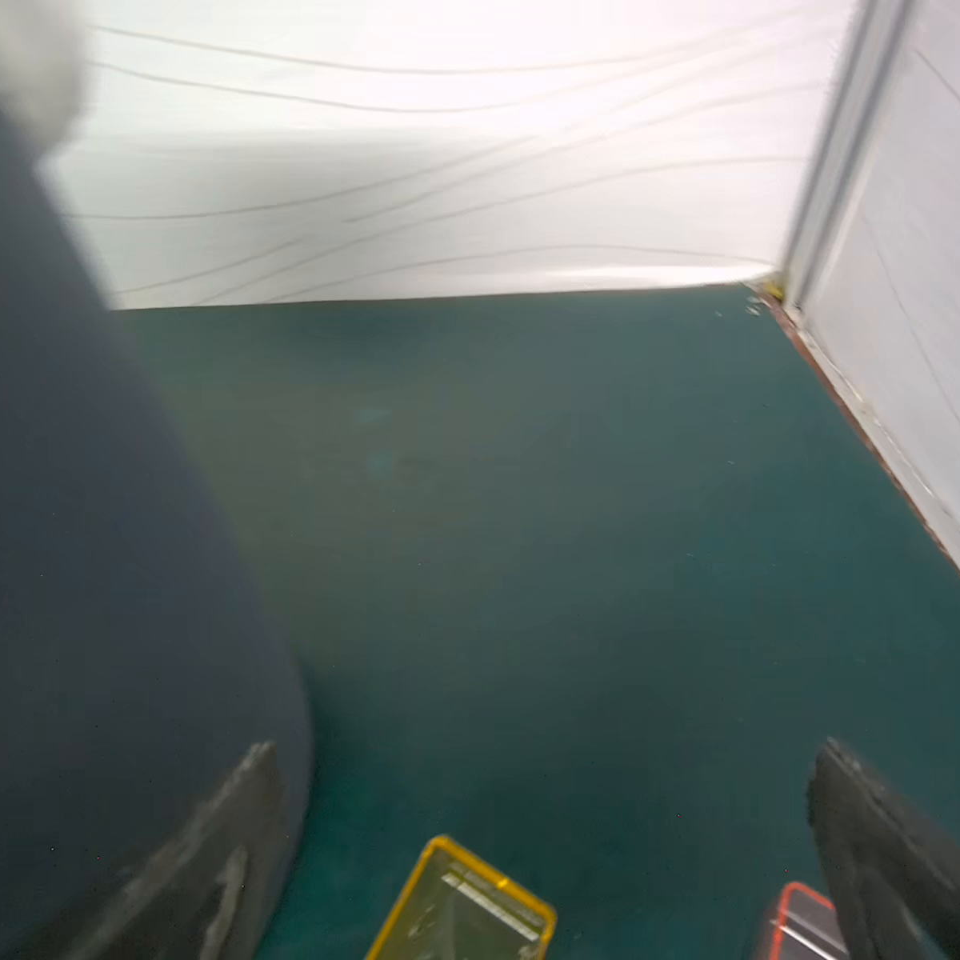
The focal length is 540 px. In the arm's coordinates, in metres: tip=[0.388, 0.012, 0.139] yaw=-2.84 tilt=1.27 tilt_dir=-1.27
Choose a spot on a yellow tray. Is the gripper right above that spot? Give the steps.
Yellow tray: at (466, 906)
Where the gripper would land: (536, 903)
Gap right in the image ≈ -0.021 m
Gap up in the image ≈ -0.001 m
Image right, in the arm's axes = (cos(yaw), sin(yaw)) = (cos(-2.84), sin(-2.84)) = (-0.955, -0.297)
Image up, in the arm's axes = (-sin(yaw), cos(yaw)) = (0.297, -0.955)
Move = gap right · image right + gap up · image up = -0.021 · (-0.955, -0.297) + (-0.001) · (0.297, -0.955) = (0.020, 0.007) m
Goal = tip + move = (0.388, 0.012) + (0.020, 0.007) = (0.408, 0.019) m
Distance to move = √(0.020² + 0.007²) = 0.021 m
Lined up (within 0.02 m)? 0.021 ≥ 0.02, so no
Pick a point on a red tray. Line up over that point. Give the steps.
Red tray: at (794, 913)
Where the gripper would land: (536, 903)
Gap right in the image ≈ 0.086 m
Gap up in the image ≈ 0.000 m
Image right, in the arm's axes = (cos(yaw), sin(yaw)) = (cos(-2.84), sin(-2.84)) = (-0.955, -0.297)
Image up, in the arm's axes = (-sin(yaw), cos(yaw)) = (0.297, -0.955)
Move = gap right · image right + gap up · image up = 0.086 · (-0.955, -0.297) + 0.000 · (0.297, -0.955) = (-0.082, -0.026) m
Goal = tip + move = (0.388, 0.012) + (-0.082, -0.026) = (0.306, -0.014) m
Distance to move = √((-0.082)² + (-0.026)²) = 0.086 m
Lined up to begin with (within 0.02 m)? 0.086 ≥ 0.02, so no
